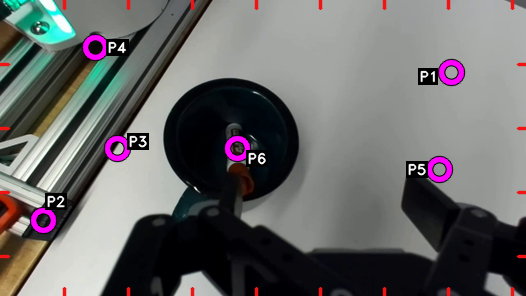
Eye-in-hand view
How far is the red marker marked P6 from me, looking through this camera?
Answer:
It's about 244 mm away.
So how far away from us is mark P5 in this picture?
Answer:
Its depth is about 348 mm.
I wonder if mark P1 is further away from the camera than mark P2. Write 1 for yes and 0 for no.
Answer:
1
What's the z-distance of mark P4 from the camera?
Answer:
Roughly 339 mm from the viewpoint.
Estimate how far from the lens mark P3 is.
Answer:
Around 308 mm.
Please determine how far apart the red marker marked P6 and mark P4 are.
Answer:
roughly 224 mm
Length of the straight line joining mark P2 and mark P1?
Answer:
Roughly 484 mm.
